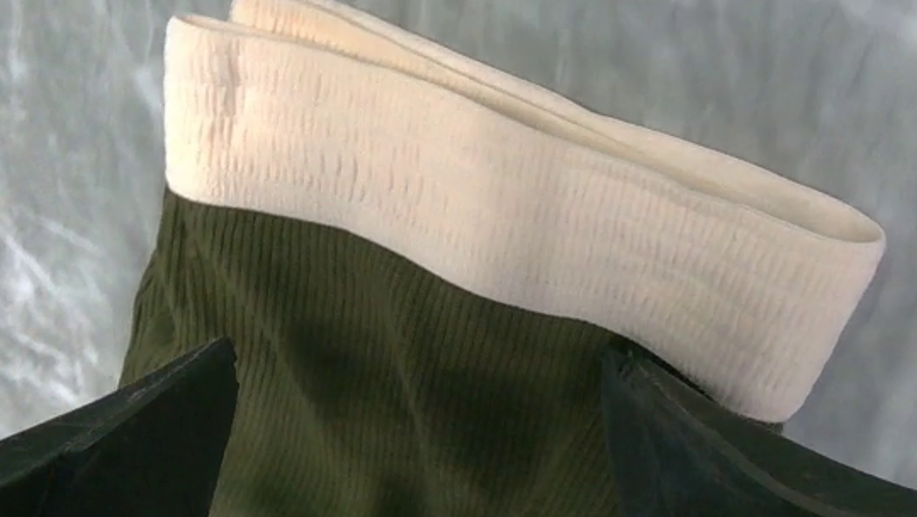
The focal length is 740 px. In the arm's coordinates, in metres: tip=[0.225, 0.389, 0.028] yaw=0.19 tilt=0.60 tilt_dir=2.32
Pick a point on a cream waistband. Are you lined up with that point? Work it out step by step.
Cream waistband: at (600, 223)
Spot straight below the gripper: (421, 353)
Error right in the image ≈ 0.035 m
Error up in the image ≈ 0.032 m
Image right, in the arm's axes = (cos(yaw), sin(yaw)) = (cos(0.19), sin(0.19)) = (0.982, 0.189)
Image up, in the arm's axes = (-sin(yaw), cos(yaw)) = (-0.189, 0.982)
Move = error right × image right + error up × image up = 0.035 × (0.982, 0.189) + 0.032 × (-0.189, 0.982) = (0.028, 0.038) m
Target = tip + move = (0.225, 0.389) + (0.028, 0.038) = (0.253, 0.427) m
Length of the move = √(0.028² + 0.038²) = 0.047 m
Lined up (within 0.02 m)? 0.047 ≥ 0.02, so no
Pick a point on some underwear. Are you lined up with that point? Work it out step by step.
Underwear: at (430, 230)
Spot straight below the gripper: (421, 353)
Error right in the image ≈ 0.002 m
Error up in the image ≈ 0.027 m
Image right, in the arm's axes = (cos(yaw), sin(yaw)) = (cos(0.19), sin(0.19)) = (0.982, 0.189)
Image up, in the arm's axes = (-sin(yaw), cos(yaw)) = (-0.189, 0.982)
Move = error right × image right + error up × image up = 0.002 × (0.982, 0.189) + 0.027 × (-0.189, 0.982) = (-0.003, 0.027) m
Target = tip + move = (0.225, 0.389) + (-0.003, 0.027) = (0.222, 0.416) m
Length of the move = √((-0.003)² + 0.027²) = 0.027 m
Lined up (within 0.02 m)? 0.027 ≥ 0.02, so no
